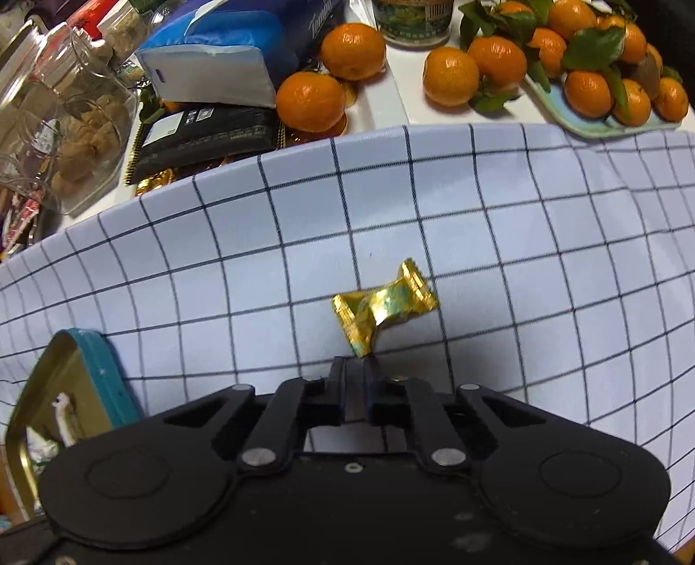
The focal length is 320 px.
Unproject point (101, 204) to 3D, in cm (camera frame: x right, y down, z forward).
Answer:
(-23.7, -7.6, 22.6)

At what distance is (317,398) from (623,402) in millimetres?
192

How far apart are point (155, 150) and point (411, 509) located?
26.0 centimetres

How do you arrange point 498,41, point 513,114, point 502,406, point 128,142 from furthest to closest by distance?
point 128,142, point 513,114, point 498,41, point 502,406

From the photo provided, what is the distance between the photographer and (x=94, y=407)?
17.3 cm

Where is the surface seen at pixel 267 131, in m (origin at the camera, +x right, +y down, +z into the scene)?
(-0.056, -0.098, 0.183)

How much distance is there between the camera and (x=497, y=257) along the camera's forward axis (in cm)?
17.3

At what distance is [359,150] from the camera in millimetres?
166

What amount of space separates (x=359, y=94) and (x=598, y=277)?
0.198 m

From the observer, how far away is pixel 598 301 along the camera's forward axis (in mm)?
158

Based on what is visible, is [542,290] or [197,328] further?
[197,328]

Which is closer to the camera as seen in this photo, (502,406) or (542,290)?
(502,406)

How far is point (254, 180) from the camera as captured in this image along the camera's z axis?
168 millimetres

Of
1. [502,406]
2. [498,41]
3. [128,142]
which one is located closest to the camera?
[502,406]

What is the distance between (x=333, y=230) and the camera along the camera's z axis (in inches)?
7.35

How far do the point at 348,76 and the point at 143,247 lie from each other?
174 mm

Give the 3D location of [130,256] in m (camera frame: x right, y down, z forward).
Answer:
(-0.156, -0.020, 0.184)

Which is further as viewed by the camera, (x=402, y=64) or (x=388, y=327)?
(x=402, y=64)

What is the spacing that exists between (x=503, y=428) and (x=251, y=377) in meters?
0.151

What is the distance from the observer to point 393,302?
0.165m

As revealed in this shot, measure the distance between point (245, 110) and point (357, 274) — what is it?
0.443ft

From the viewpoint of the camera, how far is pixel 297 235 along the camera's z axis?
18.7 cm

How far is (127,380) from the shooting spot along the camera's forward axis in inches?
7.49
